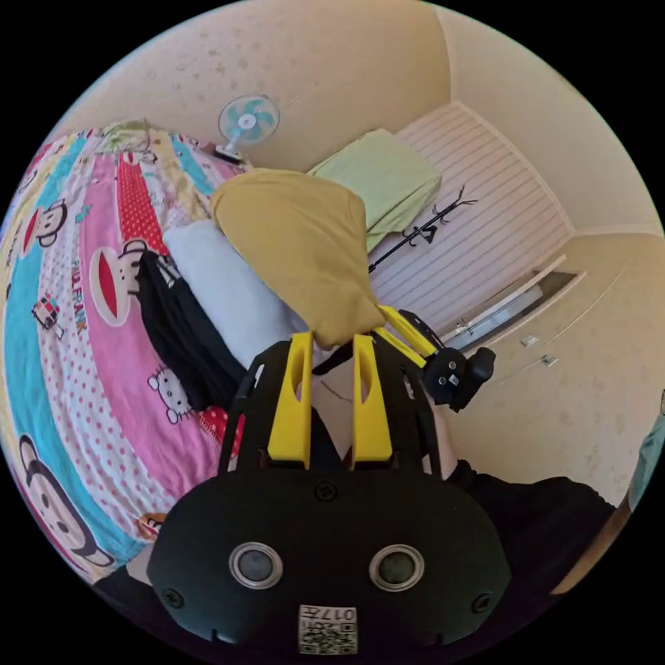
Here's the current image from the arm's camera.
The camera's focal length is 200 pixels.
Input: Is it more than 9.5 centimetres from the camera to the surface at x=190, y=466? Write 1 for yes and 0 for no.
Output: 1
